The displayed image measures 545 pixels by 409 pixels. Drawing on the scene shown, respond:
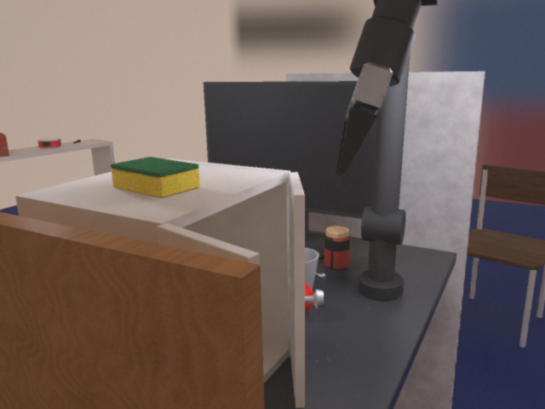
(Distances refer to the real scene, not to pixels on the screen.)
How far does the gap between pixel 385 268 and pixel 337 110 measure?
417 millimetres

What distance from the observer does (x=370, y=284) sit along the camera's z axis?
1007 millimetres

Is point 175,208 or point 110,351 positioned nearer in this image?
point 110,351

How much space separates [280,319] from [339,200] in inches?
19.88

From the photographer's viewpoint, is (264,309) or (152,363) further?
(264,309)

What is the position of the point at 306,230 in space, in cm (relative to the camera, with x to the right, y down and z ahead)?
(9.4, 7.3, 132.5)

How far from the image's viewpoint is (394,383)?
747 millimetres

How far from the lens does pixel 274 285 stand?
795 millimetres

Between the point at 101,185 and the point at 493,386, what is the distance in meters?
2.123

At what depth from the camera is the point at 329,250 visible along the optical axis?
1.153 m

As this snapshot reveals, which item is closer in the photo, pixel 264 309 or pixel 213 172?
pixel 213 172

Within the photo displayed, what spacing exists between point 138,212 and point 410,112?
1.024m

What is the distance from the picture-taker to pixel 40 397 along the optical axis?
391 mm

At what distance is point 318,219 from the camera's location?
159.4 centimetres

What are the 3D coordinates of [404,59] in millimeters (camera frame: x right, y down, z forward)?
(170, -187, 610)

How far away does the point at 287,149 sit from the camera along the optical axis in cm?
126.8

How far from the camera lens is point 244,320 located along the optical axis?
26.4 centimetres

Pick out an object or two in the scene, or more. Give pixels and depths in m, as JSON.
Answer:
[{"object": "jar", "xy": [336, 247], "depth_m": 1.142}, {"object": "sponge", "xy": [156, 176], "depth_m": 0.594}]
